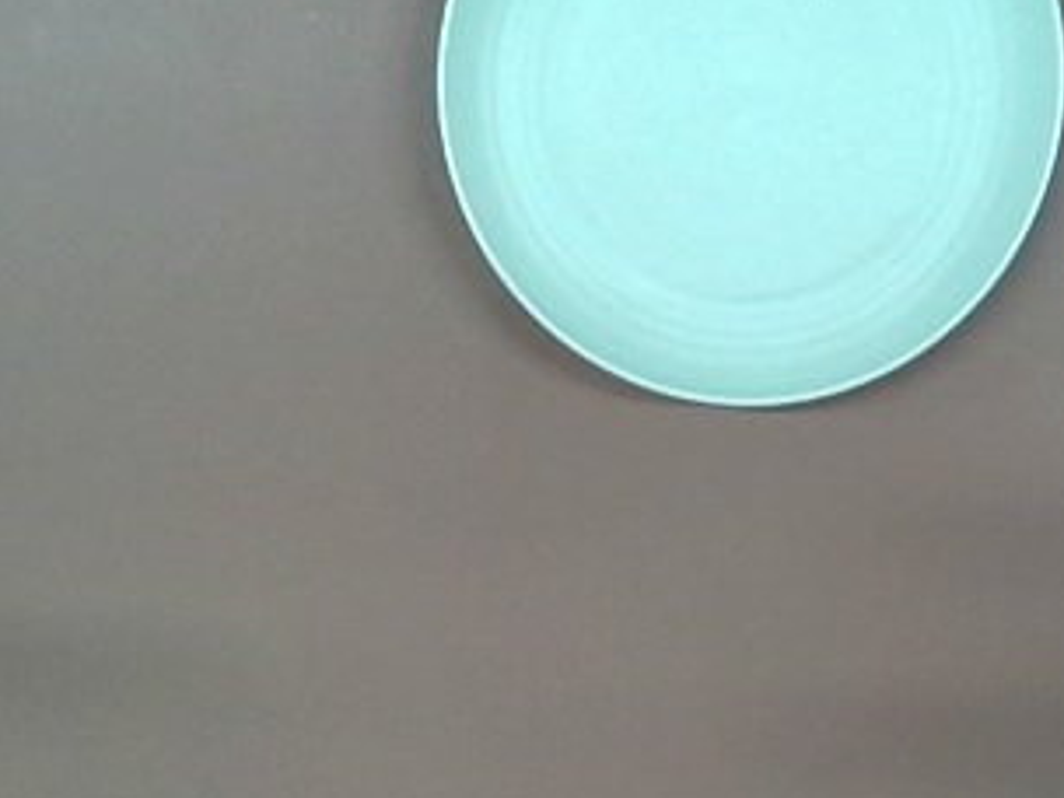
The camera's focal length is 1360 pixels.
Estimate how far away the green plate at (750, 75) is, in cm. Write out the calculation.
Actual size ≈ 22.5 cm
Edges: (439, 77), (1062, 77)
Apparent size = 1062 - 439 = 623 px
Depth = focal length · actual size / apparent size = 1360 · 22.5 / 623 = 49.1 cm
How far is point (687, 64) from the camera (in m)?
0.500
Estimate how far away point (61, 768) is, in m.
0.579
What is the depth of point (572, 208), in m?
0.511
